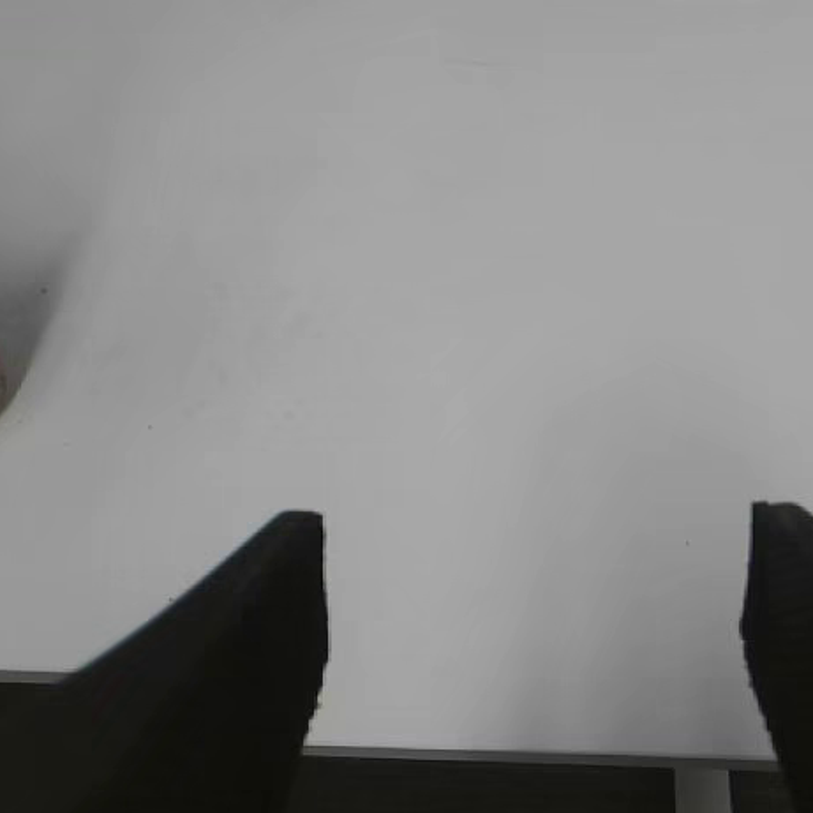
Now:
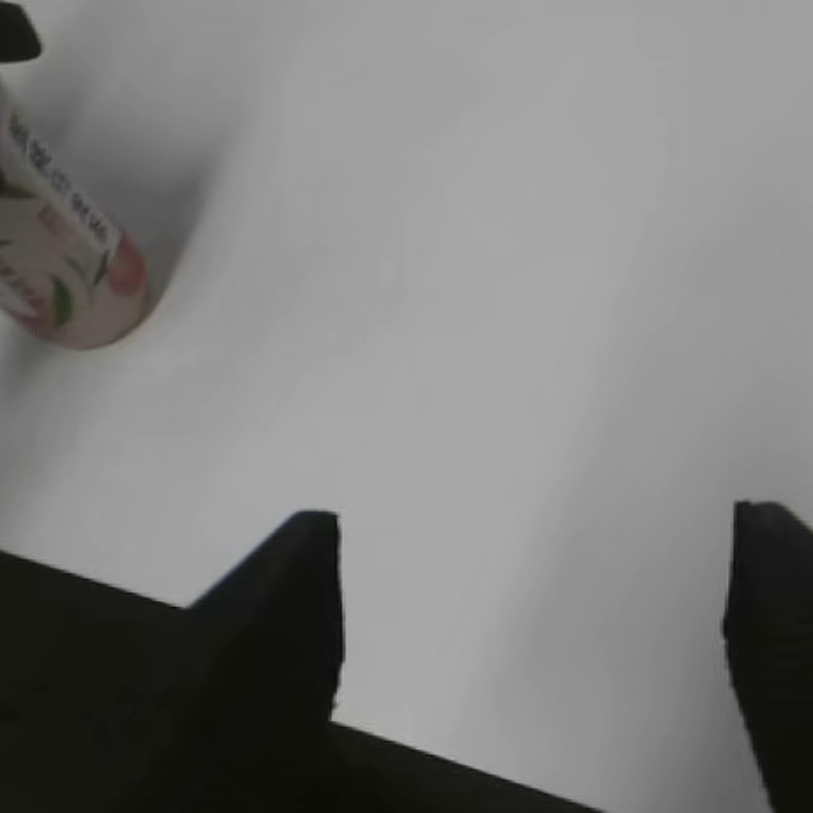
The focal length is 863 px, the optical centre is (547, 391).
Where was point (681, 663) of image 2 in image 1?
[609, 585]
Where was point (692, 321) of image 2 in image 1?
[553, 290]
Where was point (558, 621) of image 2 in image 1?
[477, 575]
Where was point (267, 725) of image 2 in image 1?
on the gripper
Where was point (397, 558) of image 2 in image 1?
hidden
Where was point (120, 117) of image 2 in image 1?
out of view
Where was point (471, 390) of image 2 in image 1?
[352, 388]
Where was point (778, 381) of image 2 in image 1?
[643, 323]
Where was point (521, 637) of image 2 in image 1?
[443, 598]
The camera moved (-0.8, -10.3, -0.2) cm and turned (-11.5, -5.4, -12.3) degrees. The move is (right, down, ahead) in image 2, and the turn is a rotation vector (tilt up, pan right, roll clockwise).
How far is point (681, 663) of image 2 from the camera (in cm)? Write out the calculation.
Match in image 1: (609, 585)
Lens distortion: small
Corrected for the turn = (609, 585) rotated by (11.5, 5.4, 12.3) degrees = (665, 428)
Disparity in y = 428 - 663 = -235 px
Pixels from centre = 428 - 391 = 37 px
Depth = (focal length * move down - pixels from centre * move ahead) / disparity = (863 * (-10.3) - 37 * (-0.2)) / (-235) = (-8888.9 - (-7.4)) / (-235) = -8881.5 / (-235) = 37.8 cm
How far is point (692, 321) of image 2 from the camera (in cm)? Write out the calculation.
Match in image 1: (553, 290)
Lens distortion: small
Corrected for the turn = (553, 290) rotated by (11.5, 5.4, 12.3) degrees = (678, 121)
Disparity in y = 121 - 321 = -200 px
Pixels from centre = 121 - 391 = -270 px
Depth = (focal length * move down - pixels from centre * move ahead) / disparity = (863 * (-10.3) - (-270) * (-0.2)) / (-200) = (-8888.9 - 54) / (-200) = -8942.9 / (-200) = 44.7 cm
